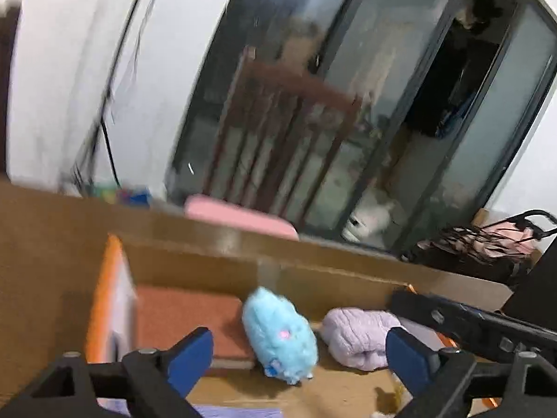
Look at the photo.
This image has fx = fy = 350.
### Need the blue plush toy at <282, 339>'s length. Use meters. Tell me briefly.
The length of the blue plush toy at <282, 339> is about 0.085 m.

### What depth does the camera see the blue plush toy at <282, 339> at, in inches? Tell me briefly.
The blue plush toy at <282, 339> sits 10.9 in from the camera.

